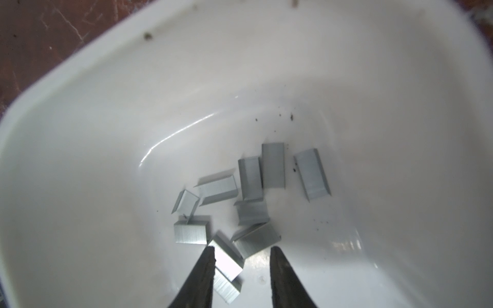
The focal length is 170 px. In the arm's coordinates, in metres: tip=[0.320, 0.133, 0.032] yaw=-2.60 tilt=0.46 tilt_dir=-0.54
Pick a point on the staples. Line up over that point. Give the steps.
Staples: pixel (249, 178)
Going straight down, the gripper lands at: (244, 238)
Gap right in the picture ~ 0.003 m
Gap up in the picture ~ 0.036 m
Picture right, in the arm's axes = (cos(yaw), sin(yaw)) = (cos(-2.60), sin(-2.60)) = (-0.857, -0.516)
Picture up, in the arm's axes = (-sin(yaw), cos(yaw)) = (0.516, -0.857)
Move = gap right * picture right + gap up * picture up = 0.003 * (-0.857, -0.516) + 0.036 * (0.516, -0.857) = (0.016, -0.032) m
Target = tip + move = (0.320, 0.133) + (0.016, -0.032) = (0.336, 0.101) m
Length of the move = sqrt(0.016**2 + (-0.032)**2) = 0.036 m
Lined up before moving (within 0.02 m)? 0.036 >= 0.02, so no
